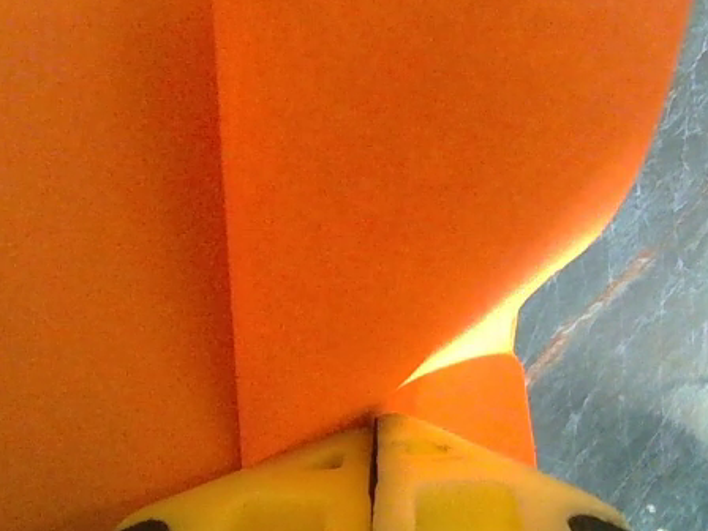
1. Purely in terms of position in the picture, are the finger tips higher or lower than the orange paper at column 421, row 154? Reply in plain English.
The finger tips are lower in the picture.
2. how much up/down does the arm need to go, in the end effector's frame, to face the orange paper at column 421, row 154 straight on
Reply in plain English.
Should be 4.5 centimetres up.
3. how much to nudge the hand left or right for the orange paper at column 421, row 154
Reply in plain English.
About 0.6 centimetres right, I think.
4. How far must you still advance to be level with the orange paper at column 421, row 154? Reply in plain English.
0.7 centimetres from the fingertips.
